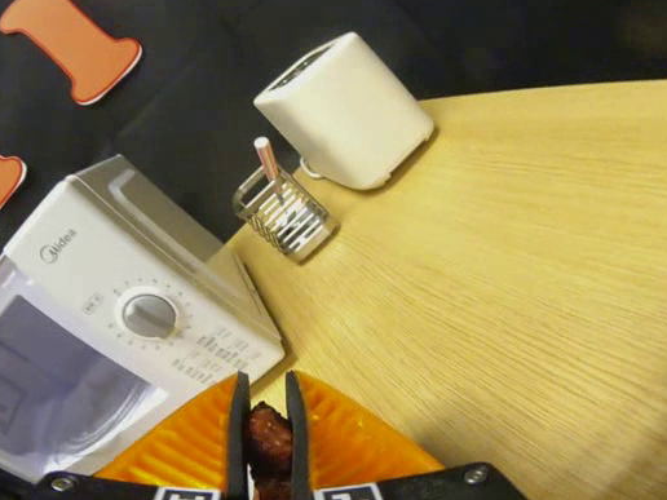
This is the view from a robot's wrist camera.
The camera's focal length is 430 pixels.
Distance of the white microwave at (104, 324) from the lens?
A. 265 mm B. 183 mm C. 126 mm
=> A. 265 mm
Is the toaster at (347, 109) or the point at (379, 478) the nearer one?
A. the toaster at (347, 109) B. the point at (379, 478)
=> B. the point at (379, 478)
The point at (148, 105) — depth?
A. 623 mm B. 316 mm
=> A. 623 mm
